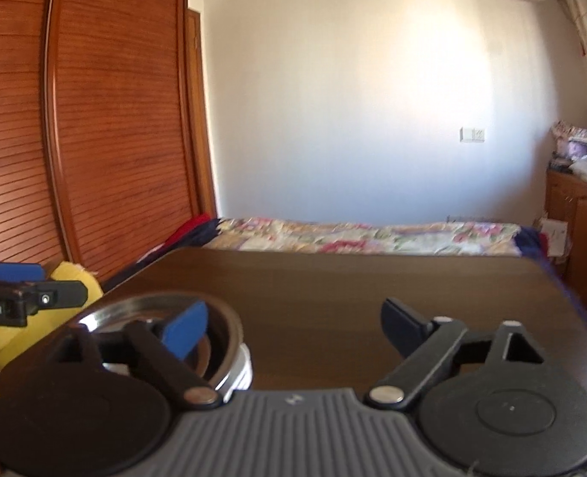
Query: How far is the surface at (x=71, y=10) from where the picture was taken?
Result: Depth: 62.2 centimeters.
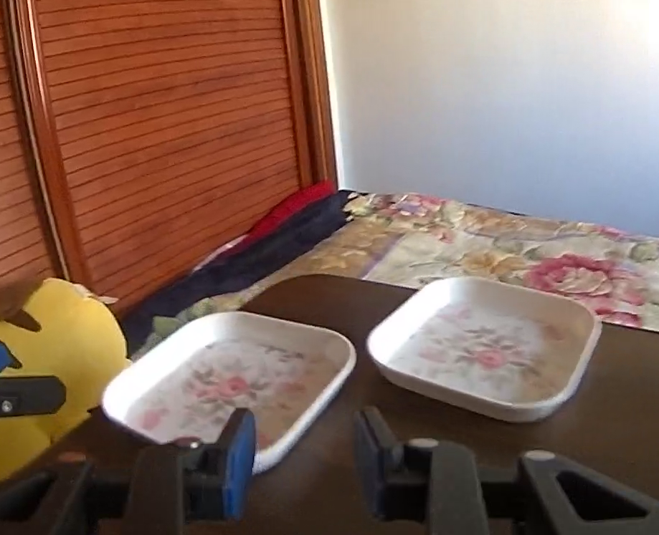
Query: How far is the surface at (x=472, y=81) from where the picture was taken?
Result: Depth: 197.3 centimeters.
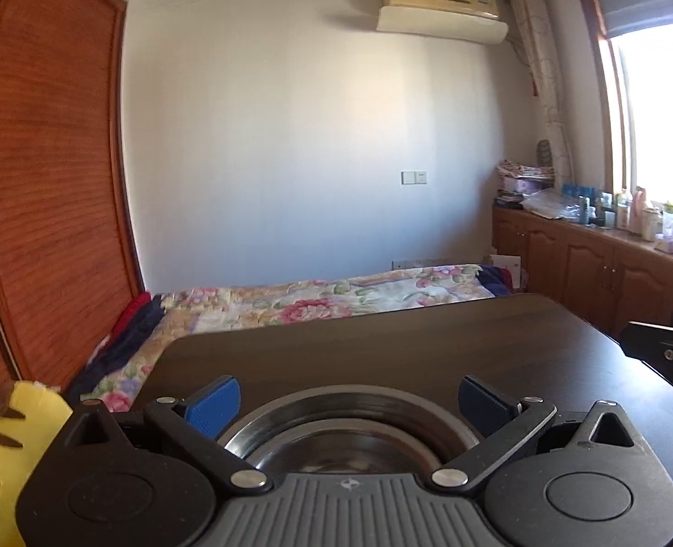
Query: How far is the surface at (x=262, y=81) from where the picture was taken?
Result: Depth: 190.5 centimeters.
